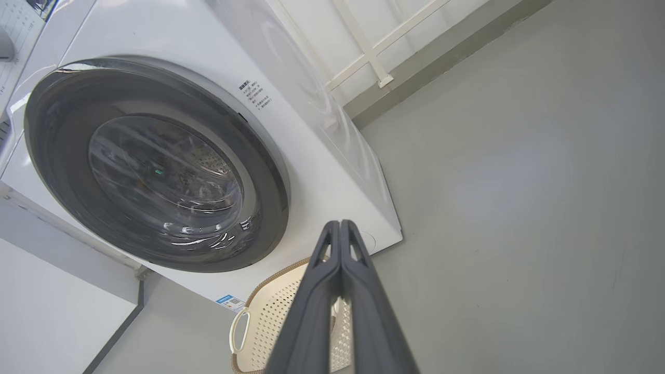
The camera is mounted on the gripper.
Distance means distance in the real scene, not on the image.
| Distance (the spot at pixel column 191, row 178, the spot at pixel column 490, row 143) | 27.9in |
| depth at the spot at pixel column 462, row 139 | 28.7in |
| the spot at pixel column 159, row 316 range from camera | 48.2in |
| depth of the spot at pixel column 547, row 159 | 20.2in |
| less depth (the spot at pixel column 191, row 178 vs the spot at pixel column 490, row 143) | the spot at pixel column 191, row 178 |
